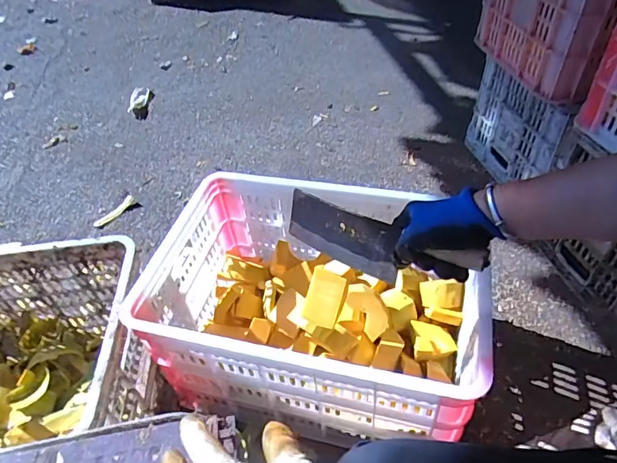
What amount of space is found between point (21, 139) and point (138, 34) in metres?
0.79

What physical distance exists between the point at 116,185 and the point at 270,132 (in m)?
0.49

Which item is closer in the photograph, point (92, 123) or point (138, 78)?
point (92, 123)

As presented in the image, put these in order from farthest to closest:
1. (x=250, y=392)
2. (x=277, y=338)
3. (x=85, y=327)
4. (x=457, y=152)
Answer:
(x=457, y=152)
(x=85, y=327)
(x=277, y=338)
(x=250, y=392)

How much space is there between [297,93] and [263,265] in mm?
838

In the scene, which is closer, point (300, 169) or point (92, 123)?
point (300, 169)

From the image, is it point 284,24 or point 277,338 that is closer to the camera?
point 277,338

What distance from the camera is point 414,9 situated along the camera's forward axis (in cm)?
167.4

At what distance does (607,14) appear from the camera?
77.2 centimetres

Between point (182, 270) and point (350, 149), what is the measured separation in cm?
70.2

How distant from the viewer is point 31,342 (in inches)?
35.16

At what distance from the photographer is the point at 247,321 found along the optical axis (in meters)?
0.91

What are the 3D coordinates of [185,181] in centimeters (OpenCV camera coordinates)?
(-36.4, -14.9, 133.6)

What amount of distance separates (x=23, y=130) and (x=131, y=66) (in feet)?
1.62

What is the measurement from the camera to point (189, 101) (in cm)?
163.6

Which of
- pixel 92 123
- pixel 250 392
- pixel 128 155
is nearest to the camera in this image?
pixel 250 392

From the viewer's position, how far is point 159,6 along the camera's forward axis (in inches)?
87.34

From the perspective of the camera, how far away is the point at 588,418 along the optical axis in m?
0.75

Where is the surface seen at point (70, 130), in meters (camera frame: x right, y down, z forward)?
(-0.832, -0.353, 1.582)

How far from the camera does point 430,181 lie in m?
1.22

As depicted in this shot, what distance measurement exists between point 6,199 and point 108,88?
24.22 inches

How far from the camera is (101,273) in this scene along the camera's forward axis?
2.758ft

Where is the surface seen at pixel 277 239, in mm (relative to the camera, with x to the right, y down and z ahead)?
(-66, 18, 974)
